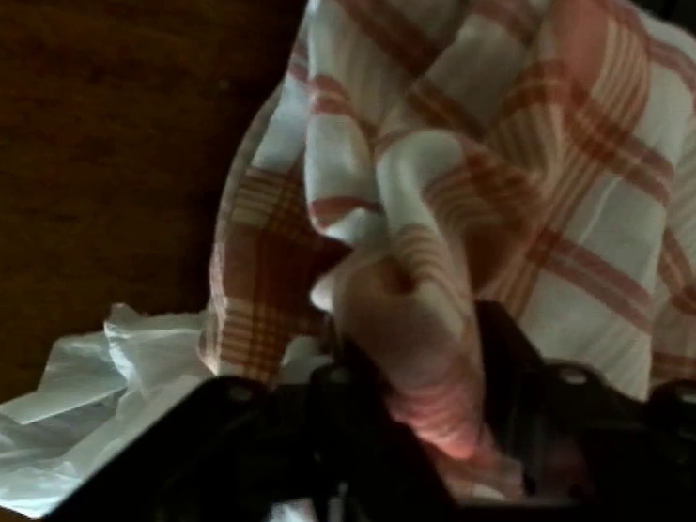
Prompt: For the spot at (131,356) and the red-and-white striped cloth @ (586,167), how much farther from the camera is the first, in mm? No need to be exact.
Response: 38

